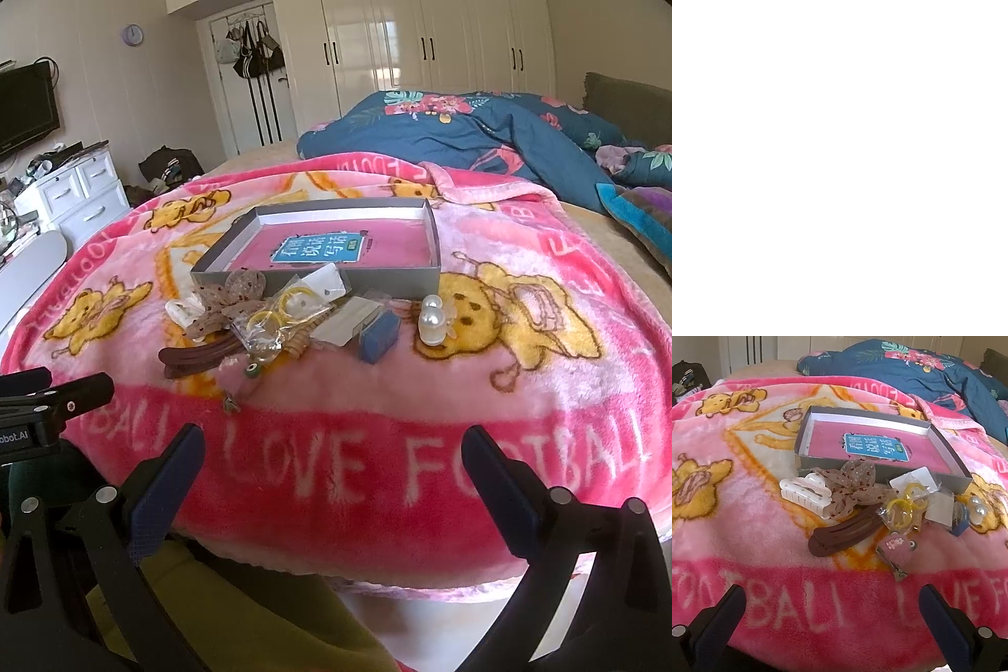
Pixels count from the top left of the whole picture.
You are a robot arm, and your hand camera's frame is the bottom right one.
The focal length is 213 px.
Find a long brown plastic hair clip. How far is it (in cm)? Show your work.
Pixel: (842, 534)
Opposite edges: (843, 521), (854, 545)
Size in pixels = √((854 − 843)² + (545 − 521)²) = 26 px
Physical size ≈ 3.1 cm
Depth = focal length × physical size / size in pixels = 213 × 3.1 / 26 = 25.4 cm
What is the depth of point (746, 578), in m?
0.20
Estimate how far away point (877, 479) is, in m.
0.32
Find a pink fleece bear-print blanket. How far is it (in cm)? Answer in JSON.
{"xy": [694, 551], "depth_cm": 20.9}
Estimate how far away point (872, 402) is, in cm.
54.6
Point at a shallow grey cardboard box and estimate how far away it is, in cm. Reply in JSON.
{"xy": [952, 479], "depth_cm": 30.6}
